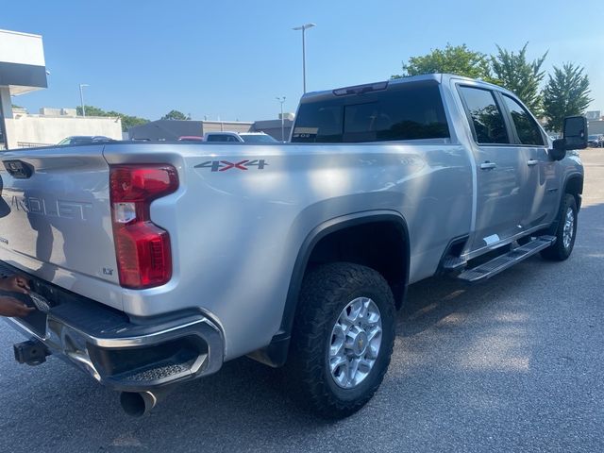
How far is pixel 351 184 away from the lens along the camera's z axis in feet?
8.72

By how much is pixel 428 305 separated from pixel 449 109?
182 cm

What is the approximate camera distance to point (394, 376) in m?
3.29

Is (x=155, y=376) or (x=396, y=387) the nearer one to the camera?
(x=155, y=376)

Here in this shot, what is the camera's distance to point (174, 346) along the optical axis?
2068 mm

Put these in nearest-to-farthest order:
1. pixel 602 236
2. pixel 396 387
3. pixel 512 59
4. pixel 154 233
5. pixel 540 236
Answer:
pixel 154 233 → pixel 396 387 → pixel 540 236 → pixel 602 236 → pixel 512 59

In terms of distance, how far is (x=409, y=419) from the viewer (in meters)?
2.78

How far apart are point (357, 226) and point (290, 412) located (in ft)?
3.83

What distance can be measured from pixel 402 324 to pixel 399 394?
1.16 meters

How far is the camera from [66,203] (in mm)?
2195

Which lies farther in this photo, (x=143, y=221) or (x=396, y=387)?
(x=396, y=387)

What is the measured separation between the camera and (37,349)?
2518mm

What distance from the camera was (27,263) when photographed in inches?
105

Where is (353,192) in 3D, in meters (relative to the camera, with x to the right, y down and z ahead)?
(0.28, -0.19, 2.66)

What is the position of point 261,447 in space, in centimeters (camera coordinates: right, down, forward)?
(-21, 116, 257)

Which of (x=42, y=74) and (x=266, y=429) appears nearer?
(x=266, y=429)

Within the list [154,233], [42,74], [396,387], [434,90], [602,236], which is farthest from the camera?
[42,74]

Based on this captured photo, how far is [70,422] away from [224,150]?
6.34ft

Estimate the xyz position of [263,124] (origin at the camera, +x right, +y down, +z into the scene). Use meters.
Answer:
(-4.14, -11.10, 53.00)

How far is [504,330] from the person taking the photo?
13.1 feet

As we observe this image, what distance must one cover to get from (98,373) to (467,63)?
95.3ft

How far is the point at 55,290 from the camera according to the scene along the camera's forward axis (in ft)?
8.16

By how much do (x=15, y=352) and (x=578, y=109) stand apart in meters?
44.9
